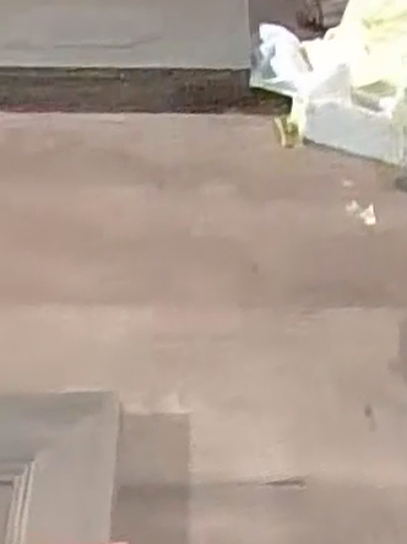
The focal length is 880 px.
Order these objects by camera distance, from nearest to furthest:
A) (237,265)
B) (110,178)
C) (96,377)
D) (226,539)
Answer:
(226,539) → (96,377) → (237,265) → (110,178)

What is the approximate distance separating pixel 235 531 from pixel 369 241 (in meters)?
0.199

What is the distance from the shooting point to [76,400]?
0.429 metres

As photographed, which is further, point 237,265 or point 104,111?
point 104,111

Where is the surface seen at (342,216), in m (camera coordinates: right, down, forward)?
(0.085, -0.034, 0.537)

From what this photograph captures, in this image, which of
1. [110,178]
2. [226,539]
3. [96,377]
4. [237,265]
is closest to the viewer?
[226,539]

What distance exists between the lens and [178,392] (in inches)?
17.94

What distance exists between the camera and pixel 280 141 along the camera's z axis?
58.8 centimetres

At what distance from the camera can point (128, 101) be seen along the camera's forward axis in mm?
603

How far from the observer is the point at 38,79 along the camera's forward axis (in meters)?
0.593

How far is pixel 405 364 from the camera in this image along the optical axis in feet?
1.498

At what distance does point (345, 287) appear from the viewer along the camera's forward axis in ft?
1.641

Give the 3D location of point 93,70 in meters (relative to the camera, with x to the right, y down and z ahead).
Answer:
(-0.071, -0.130, 0.583)

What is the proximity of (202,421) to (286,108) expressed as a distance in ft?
0.807

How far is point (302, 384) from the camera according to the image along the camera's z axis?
459mm

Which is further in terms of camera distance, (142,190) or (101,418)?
(142,190)

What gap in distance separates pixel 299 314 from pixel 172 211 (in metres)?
0.107

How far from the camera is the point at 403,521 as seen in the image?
0.398m

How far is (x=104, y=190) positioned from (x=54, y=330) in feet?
0.367

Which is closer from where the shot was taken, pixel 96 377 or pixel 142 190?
pixel 96 377

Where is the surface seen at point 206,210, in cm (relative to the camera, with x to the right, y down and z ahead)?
(0.2, -3.7, 54.2)

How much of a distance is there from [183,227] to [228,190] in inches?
1.70
